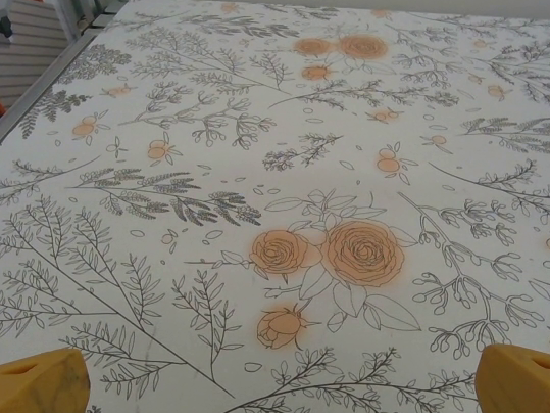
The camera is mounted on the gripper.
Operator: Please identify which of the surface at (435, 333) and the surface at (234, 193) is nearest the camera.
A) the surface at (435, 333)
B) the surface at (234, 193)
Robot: A) the surface at (435, 333)
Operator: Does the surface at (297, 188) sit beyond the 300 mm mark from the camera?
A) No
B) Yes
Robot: A) No
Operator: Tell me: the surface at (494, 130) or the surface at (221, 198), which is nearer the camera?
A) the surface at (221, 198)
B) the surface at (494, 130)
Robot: A) the surface at (221, 198)
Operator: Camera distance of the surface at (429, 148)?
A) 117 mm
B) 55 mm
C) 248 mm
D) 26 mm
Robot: C) 248 mm
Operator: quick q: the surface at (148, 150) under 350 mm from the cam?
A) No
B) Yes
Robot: B) Yes
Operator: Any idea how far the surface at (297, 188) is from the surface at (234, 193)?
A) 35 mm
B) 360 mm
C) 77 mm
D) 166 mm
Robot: A) 35 mm
